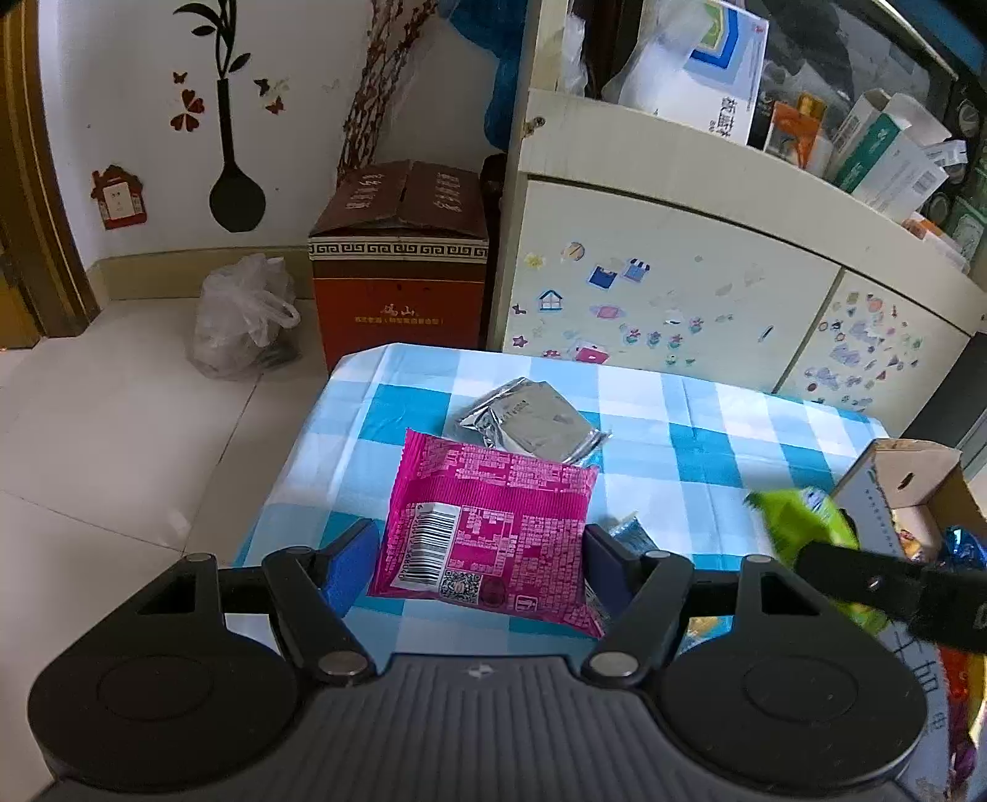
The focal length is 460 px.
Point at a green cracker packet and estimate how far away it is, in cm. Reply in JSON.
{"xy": [793, 522], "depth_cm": 14.0}
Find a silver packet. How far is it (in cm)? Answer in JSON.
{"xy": [522, 419], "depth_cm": 27.9}
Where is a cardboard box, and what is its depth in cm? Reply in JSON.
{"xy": [399, 240], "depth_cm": 46.6}
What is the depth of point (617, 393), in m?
0.34
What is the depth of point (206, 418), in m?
0.63
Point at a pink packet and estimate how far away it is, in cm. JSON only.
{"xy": [485, 527], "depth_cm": 14.0}
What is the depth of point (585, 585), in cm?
13.1
